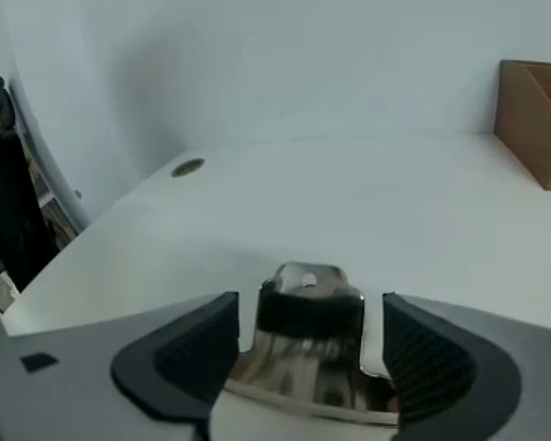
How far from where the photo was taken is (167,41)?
0.352 meters

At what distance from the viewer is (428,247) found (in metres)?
0.163

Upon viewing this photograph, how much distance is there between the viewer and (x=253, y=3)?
26.0cm

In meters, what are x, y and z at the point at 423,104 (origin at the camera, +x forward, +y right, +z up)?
(0.274, 0.227, 0.174)

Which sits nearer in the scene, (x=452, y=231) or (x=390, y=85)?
(x=452, y=231)

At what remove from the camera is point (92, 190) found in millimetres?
578

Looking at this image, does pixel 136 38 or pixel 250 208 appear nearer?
pixel 250 208

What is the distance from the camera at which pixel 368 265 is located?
6.70 inches

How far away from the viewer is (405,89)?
10.64 inches

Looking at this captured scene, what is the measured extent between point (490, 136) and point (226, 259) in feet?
1.352

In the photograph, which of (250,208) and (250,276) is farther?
(250,208)

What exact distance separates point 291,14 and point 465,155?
32.9 cm

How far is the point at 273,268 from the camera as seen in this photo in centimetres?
19.6

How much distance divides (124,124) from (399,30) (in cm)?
69.8

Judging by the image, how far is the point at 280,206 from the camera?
260 millimetres

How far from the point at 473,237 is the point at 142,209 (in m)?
0.427

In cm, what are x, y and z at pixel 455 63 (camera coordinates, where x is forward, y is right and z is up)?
(21.3, 25.1, 21.5)

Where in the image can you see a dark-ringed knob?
(307, 340)
